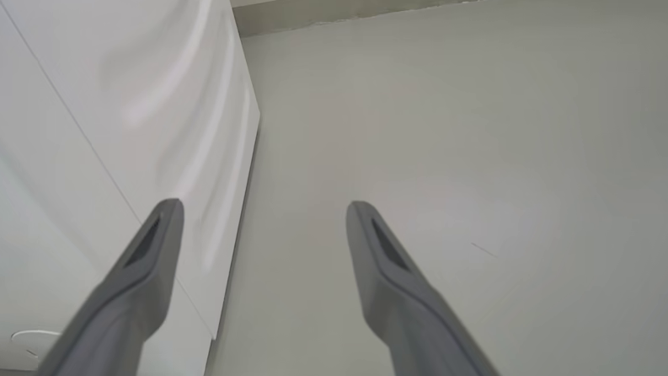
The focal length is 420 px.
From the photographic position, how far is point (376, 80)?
729 mm

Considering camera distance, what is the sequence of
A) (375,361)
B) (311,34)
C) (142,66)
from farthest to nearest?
(311,34) > (375,361) > (142,66)

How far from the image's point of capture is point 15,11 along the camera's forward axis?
0.171 meters

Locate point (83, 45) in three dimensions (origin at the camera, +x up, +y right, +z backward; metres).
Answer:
(0.086, -0.150, -0.222)

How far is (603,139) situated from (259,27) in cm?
65.1

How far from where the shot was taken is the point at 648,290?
0.450 meters

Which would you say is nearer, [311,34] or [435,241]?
[435,241]

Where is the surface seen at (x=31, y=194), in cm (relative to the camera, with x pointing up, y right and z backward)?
(-0.5, -15.1, -18.6)

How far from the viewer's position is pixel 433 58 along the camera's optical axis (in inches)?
29.43

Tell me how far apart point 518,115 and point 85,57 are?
0.573 metres

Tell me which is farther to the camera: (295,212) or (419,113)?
(419,113)

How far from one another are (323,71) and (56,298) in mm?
605

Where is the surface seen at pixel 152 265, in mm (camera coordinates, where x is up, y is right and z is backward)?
(-15, -36, -79)

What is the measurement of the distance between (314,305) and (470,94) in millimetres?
409

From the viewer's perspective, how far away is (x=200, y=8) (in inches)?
16.44

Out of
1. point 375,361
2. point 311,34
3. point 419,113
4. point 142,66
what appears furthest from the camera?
point 311,34

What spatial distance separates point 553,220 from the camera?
51.3 cm

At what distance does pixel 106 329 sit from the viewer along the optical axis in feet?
0.213

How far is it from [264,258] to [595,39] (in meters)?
0.632

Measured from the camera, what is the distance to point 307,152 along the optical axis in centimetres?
63.6

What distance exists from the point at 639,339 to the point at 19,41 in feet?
1.722

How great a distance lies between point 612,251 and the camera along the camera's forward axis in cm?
48.0

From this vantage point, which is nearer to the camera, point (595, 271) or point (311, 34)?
point (595, 271)
